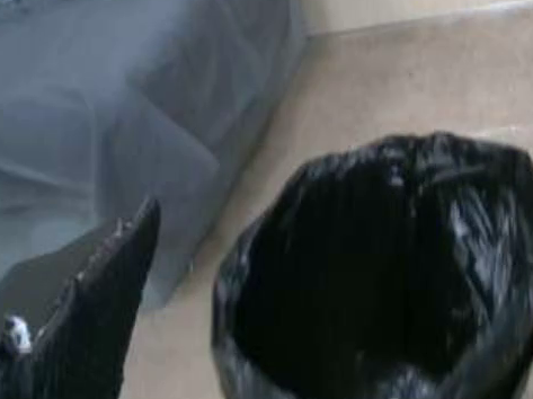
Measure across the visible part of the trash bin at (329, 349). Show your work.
Real size ≈ 21.8 cm
Endpoints: (210, 336), (527, 373)
Size in the image = √((527 - 210)² + (373 - 336)²) = 319 px
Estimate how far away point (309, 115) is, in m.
1.16
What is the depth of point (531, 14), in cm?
119.0
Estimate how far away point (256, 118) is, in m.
1.14
